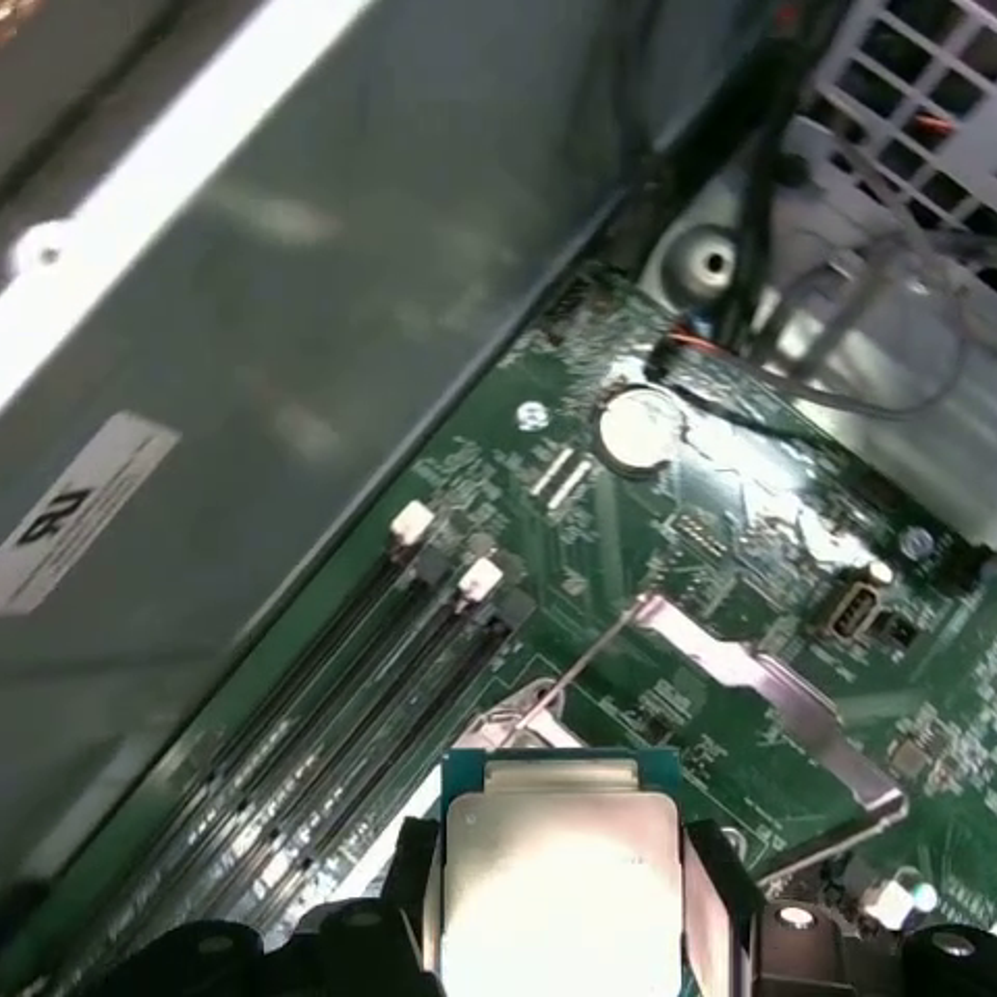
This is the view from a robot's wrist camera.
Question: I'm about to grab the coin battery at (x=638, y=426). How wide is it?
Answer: Close to 21 mm.

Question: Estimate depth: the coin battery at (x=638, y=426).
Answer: Close to 203 mm.

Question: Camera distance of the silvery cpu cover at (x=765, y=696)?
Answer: 199 mm.

